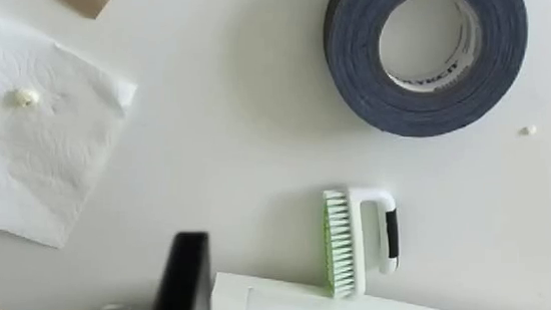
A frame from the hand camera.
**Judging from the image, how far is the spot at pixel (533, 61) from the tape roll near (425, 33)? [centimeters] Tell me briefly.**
9.6 cm

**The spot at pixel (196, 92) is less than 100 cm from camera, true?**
yes

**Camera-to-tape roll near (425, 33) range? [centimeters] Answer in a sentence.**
That's 61.2 cm.

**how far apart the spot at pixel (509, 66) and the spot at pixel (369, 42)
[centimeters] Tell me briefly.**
Approximately 11.5 cm.

